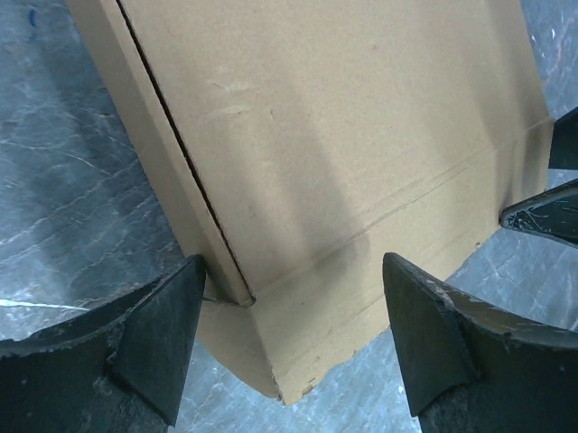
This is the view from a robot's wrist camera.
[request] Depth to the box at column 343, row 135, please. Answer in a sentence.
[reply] Its depth is about 155 mm.
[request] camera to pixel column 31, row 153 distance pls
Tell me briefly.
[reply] About 151 mm.
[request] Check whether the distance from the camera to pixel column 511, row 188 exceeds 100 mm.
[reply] yes
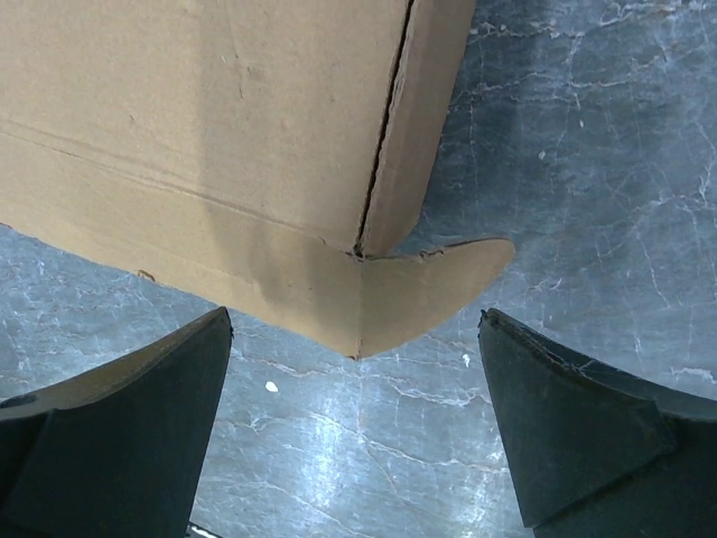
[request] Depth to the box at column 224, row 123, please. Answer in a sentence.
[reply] Its depth is about 123 mm.
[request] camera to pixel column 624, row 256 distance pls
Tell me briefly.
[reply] About 159 mm.
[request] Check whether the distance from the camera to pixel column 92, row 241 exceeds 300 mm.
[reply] no
